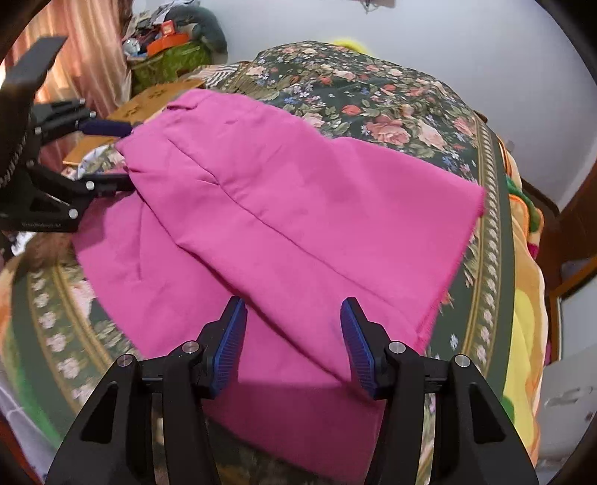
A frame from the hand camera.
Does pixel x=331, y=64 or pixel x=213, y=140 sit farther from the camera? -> pixel x=331, y=64
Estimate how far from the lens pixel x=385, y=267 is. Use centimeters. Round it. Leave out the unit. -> 14
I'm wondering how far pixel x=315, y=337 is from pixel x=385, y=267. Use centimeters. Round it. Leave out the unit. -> 7
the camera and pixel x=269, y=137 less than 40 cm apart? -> yes
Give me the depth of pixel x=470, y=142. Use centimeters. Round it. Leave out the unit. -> 28
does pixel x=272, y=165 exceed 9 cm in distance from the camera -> yes
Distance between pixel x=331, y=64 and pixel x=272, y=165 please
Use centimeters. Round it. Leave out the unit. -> 54
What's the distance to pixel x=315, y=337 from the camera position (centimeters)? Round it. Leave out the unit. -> 12
